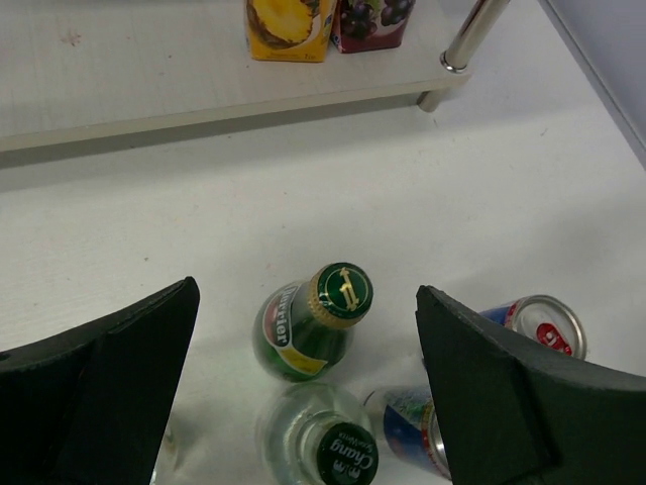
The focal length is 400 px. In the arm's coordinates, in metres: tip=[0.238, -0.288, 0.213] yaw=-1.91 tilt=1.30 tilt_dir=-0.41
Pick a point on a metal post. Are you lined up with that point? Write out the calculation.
Metal post: pixel (476, 22)
Where the gripper would land, going straight down: (280, 328)
Gap right in the image ~ 0.165 m
Gap up in the image ~ 0.285 m
Image right, in the arm's axes = (cos(yaw), sin(yaw)) = (cos(-1.91), sin(-1.91)) = (-0.333, -0.943)
Image up, in the arm's axes = (-sin(yaw), cos(yaw)) = (0.943, -0.333)
Move = gap right * image right + gap up * image up = 0.165 * (-0.333, -0.943) + 0.285 * (0.943, -0.333) = (0.214, -0.251) m
Target = tip + move = (0.238, -0.288) + (0.214, -0.251) = (0.452, -0.539) m
Length of the move = sqrt(0.214**2 + (-0.251)**2) = 0.330 m
Lined up (within 0.02 m)? 0.330 >= 0.02, so no
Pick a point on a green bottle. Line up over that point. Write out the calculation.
Green bottle: pixel (306, 320)
Where the gripper would land, going straight down: (280, 328)
Gap right in the image ~ 0.009 m
Gap up in the image ~ -0.001 m
Image right, in the arm's axes = (cos(yaw), sin(yaw)) = (cos(-1.91), sin(-1.91)) = (-0.333, -0.943)
Image up, in the arm's axes = (-sin(yaw), cos(yaw)) = (0.943, -0.333)
Move = gap right * image right + gap up * image up = 0.009 * (-0.333, -0.943) + (-0.001) * (0.943, -0.333) = (-0.004, -0.008) m
Target = tip + move = (0.238, -0.288) + (-0.004, -0.008) = (0.234, -0.296) m
Length of the move = sqrt((-0.004)**2 + (-0.008)**2) = 0.009 m
Lined up before the move (within 0.02 m)? 0.009 < 0.02, so yes
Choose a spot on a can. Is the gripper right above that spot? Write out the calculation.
Can: pixel (539, 317)
Where the gripper would land, going straight down: (280, 328)
Gap right in the image ~ 0.160 m
Gap up in the image ~ 0.013 m
Image right, in the arm's axes = (cos(yaw), sin(yaw)) = (cos(-1.91), sin(-1.91)) = (-0.333, -0.943)
Image up, in the arm's axes = (-sin(yaw), cos(yaw)) = (0.943, -0.333)
Move = gap right * image right + gap up * image up = 0.160 * (-0.333, -0.943) + 0.013 * (0.943, -0.333) = (-0.041, -0.155) m
Target = tip + move = (0.238, -0.288) + (-0.041, -0.155) = (0.197, -0.443) m
Length of the move = sqrt((-0.041)**2 + (-0.155)**2) = 0.160 m
Lined up (within 0.02 m)? 0.160 >= 0.02, so no
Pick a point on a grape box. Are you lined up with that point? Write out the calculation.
Grape box: pixel (366, 24)
Where the gripper would land, going straight down: (280, 328)
Gap right in the image ~ 0.066 m
Gap up in the image ~ 0.279 m
Image right, in the arm's axes = (cos(yaw), sin(yaw)) = (cos(-1.91), sin(-1.91)) = (-0.333, -0.943)
Image up, in the arm's axes = (-sin(yaw), cos(yaw)) = (0.943, -0.333)
Move = gap right * image right + gap up * image up = 0.066 * (-0.333, -0.943) + 0.279 * (0.943, -0.333) = (0.241, -0.155) m
Target = tip + move = (0.238, -0.288) + (0.241, -0.155) = (0.479, -0.443) m
Length of the move = sqrt(0.241**2 + (-0.155)**2) = 0.287 m
Lined up (within 0.02 m)? 0.287 >= 0.02, so no
